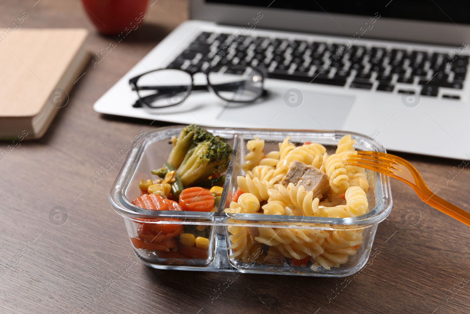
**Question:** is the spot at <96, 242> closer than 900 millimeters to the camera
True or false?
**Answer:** true

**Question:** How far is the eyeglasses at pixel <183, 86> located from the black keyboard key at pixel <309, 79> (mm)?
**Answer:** 116

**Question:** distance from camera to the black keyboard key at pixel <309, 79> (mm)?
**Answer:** 564

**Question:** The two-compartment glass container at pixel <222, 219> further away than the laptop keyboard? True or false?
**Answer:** false

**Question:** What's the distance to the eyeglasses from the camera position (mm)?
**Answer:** 556

